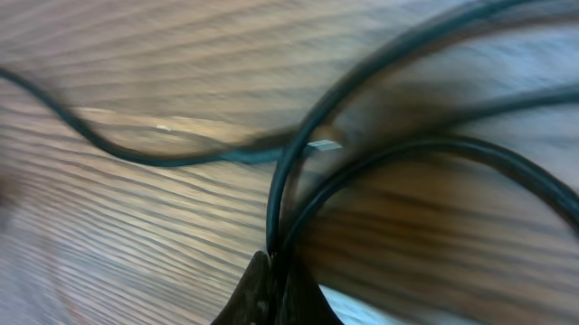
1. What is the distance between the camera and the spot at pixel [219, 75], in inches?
About 4.1in
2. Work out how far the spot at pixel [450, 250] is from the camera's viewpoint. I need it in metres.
About 0.081m
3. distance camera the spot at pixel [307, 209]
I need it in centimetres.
About 9.6cm
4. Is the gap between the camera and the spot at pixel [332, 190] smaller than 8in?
Yep
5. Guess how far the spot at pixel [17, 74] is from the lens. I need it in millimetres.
About 153mm
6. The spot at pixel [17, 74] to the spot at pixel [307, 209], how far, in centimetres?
About 17.0cm
